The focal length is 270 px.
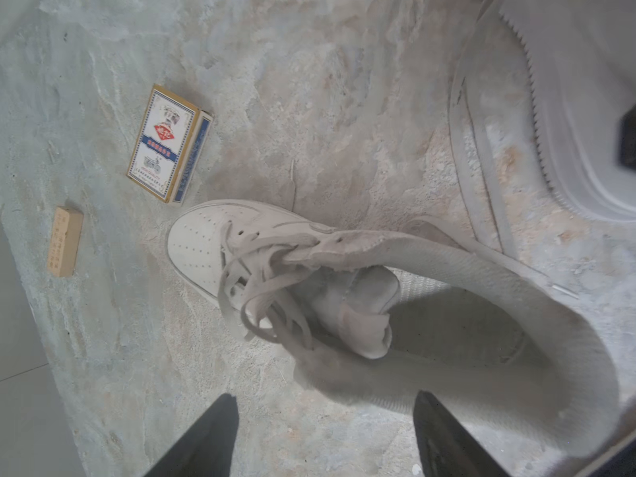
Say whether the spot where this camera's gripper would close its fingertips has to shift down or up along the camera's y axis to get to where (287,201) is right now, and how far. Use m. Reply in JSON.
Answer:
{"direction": "up", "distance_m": 0.084}

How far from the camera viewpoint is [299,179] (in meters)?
0.23

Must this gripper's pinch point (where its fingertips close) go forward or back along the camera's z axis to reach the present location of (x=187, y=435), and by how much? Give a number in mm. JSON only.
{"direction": "back", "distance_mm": 23}

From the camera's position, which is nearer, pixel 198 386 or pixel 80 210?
pixel 198 386

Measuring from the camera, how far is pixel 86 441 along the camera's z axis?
12.98 inches

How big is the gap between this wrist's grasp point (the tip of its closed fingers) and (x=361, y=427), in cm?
16.0

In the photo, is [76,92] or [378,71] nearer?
[378,71]

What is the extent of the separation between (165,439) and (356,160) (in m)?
0.34

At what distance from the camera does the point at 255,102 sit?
0.785 ft

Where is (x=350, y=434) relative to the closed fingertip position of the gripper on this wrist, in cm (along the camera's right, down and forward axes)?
(2.5, 10.3, 12.8)

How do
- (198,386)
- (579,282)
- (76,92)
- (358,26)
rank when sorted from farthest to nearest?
(76,92) > (198,386) > (358,26) > (579,282)

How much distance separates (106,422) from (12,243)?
0.808 ft

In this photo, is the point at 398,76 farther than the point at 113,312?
No

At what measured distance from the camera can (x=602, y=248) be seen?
16.3 cm

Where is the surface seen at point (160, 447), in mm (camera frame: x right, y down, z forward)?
(-173, 216, 291)

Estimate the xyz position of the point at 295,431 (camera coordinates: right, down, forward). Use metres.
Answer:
(-0.020, 0.165, 0.237)

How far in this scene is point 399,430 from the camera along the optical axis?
20.7 centimetres

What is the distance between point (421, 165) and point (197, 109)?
0.632 feet

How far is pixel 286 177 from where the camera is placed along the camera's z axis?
0.23 metres

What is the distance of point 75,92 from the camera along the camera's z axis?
30.5 cm

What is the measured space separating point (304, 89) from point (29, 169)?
1.165ft

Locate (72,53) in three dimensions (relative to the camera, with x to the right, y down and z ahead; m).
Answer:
(-0.257, -0.183, 0.300)

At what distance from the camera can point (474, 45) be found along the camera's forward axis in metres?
0.18

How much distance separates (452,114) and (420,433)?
18.6 cm

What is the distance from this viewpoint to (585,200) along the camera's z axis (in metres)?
0.17

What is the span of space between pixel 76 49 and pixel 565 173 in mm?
455

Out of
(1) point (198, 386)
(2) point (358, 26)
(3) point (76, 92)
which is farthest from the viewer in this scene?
(3) point (76, 92)
